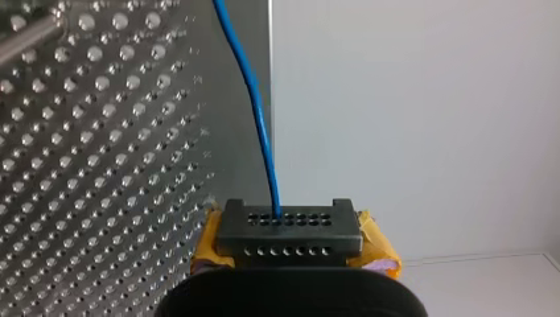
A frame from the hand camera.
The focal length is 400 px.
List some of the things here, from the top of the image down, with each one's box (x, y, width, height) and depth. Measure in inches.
1. perforated metal panel: [0, 0, 232, 316]; 11.8 in
2. metal rod: [0, 15, 63, 52]; 9.4 in

